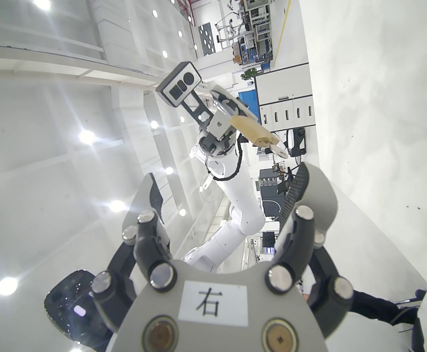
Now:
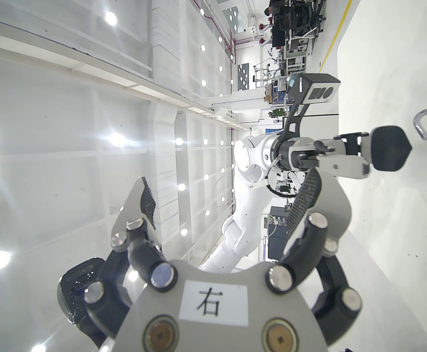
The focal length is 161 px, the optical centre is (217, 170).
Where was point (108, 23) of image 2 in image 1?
[40, 8]
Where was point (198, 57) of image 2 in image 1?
[152, 25]
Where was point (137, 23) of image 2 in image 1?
[74, 0]
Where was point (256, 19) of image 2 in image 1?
out of view
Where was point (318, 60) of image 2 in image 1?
[281, 7]
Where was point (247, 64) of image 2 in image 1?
[208, 24]
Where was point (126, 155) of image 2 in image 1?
[102, 151]
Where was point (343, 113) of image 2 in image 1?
[312, 54]
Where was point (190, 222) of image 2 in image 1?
[187, 202]
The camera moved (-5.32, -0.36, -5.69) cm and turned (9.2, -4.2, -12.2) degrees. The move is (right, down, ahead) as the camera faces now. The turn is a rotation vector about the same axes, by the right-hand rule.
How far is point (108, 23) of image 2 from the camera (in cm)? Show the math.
In image 1: (40, 8)
Lens distortion: too large to triangulate
Depth ≈ 268.4 cm
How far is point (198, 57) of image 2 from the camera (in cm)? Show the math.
In image 1: (152, 25)
Lens distortion: too large to triangulate
Depth ≈ 478.2 cm
